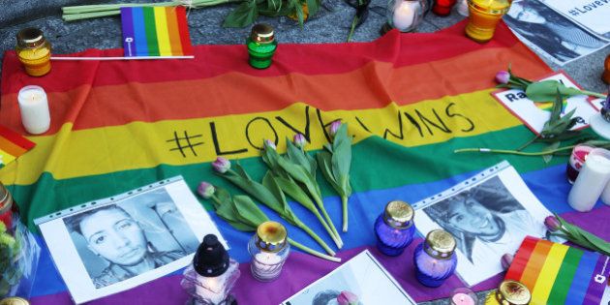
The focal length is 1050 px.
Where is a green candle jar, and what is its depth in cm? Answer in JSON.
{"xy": [261, 45], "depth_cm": 240.3}
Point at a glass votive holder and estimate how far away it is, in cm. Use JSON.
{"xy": [268, 251], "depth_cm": 188.0}
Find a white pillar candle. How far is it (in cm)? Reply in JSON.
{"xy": [34, 109], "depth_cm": 213.6}
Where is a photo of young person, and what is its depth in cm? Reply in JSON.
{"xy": [128, 238], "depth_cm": 199.0}
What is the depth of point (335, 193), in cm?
214.9
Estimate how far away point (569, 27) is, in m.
2.801
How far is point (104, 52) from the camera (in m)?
2.438
